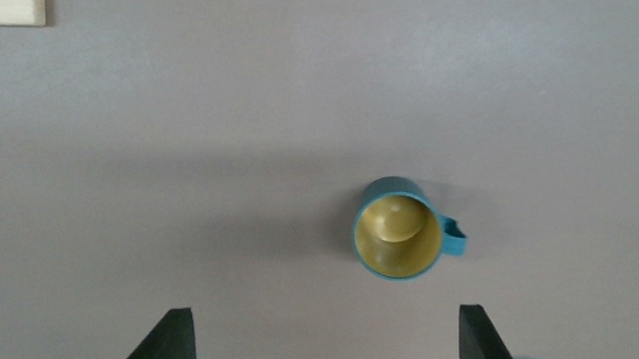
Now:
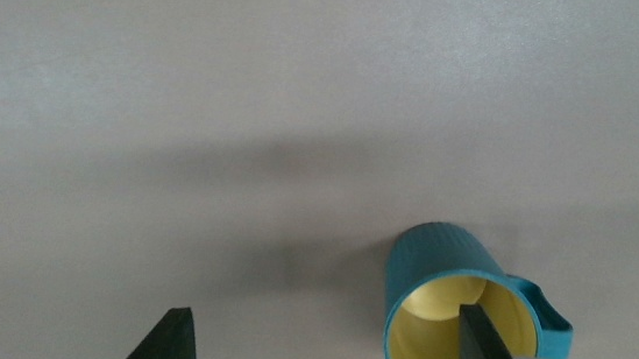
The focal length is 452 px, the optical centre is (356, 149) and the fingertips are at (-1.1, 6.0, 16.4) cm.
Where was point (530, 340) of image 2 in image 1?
[438, 239]
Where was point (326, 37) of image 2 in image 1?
[332, 51]
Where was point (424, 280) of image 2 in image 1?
[378, 197]
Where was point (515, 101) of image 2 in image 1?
[452, 102]
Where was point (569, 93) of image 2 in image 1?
[487, 99]
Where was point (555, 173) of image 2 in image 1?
[476, 150]
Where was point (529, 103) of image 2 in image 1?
[461, 103]
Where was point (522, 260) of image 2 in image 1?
[450, 206]
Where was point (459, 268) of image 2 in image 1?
[399, 193]
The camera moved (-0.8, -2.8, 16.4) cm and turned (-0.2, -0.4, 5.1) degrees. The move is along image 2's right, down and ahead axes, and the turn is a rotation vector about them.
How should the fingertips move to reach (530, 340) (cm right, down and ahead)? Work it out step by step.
Match in image 1: (438, 239)
Lens distortion: small
With the camera's turn undone = (438, 239) rotated by (0.2, 0.4, -5.1) degrees = (449, 230)
Shift in y = 230 - 340 = -110 px
Pixels from centre = 230 - 149 = 81 px
Depth = (focal length × move down - pixels from centre × move ahead) / shift = (452 × (-2.8) - 81 × 16.4) / (-110) = (-1265.6 - 1328.4) / (-110) = -2594 / (-110) = 23.6 cm
Right of the camera ≈ 9.2 cm
Down from the camera ≈ 10.1 cm
From the fingertips = (right, down, depth) - fingertips = (9.2, 10.1, 23.6) - (-1.1, 6.0, 16.4) = (10.3, 4.1, 7.2) cm
Between the fingers? no
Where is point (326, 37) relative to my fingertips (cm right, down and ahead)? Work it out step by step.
Match in image 1: (332, 51)
Lens distortion: small, but the shift is too small to rely on once the turn is undone
Depth ≈ 30.3 cm
Right of the camera = (x - centre x) × depth / focal length = (326 - 356) × 30.3 / 452 = -2.0 cm
Down from the camera = (y - centre y) × depth / focal length = (37 - 149) × 30.3 / 452 = -7.5 cm
From the fingertips = (right, down, depth) - fingertips = (-2.0, -7.5, 30.3) - (-1.1, 6.0, 16.4) = (-0.9, -13.5, 13.9) cm
Between the fingers? no
